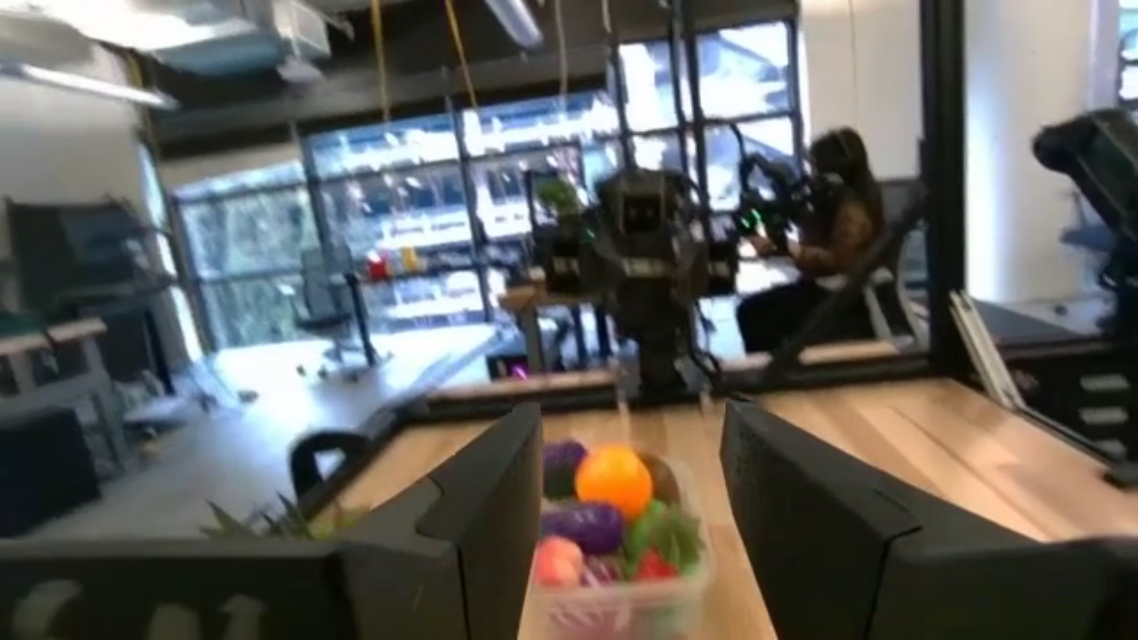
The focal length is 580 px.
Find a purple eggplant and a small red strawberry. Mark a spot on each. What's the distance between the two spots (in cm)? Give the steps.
Purple eggplant: at (587, 523), depth ≈ 36.9 cm
Small red strawberry: at (653, 569), depth ≈ 34.3 cm
Offset in the image plane ≈ 4.3 cm
Depth offset = 36.9 - 34.3 = 2.6 cm
Total distance = √(offset in the image plane² + depth offset²) = √(4.3² + 2.6²) = 5.0 cm
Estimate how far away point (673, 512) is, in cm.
36.8
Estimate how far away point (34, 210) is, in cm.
344.4
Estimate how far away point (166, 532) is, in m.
2.399
